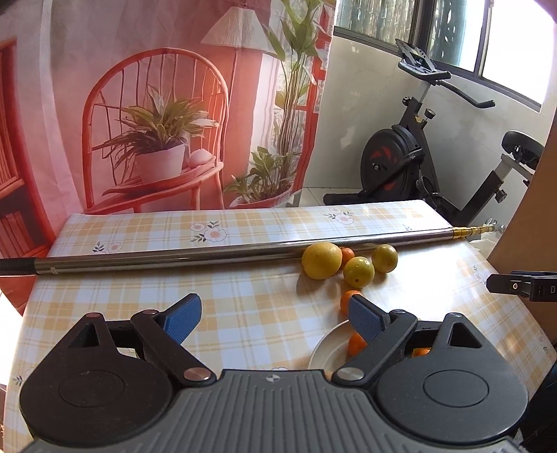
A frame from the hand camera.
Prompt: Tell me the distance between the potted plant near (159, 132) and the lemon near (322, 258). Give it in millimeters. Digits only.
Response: 470

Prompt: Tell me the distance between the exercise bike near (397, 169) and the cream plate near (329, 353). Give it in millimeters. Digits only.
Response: 1145

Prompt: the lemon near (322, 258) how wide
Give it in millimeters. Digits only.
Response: 59

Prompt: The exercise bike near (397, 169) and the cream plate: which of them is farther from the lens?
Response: exercise bike

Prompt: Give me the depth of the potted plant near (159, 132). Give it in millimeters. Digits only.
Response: 538

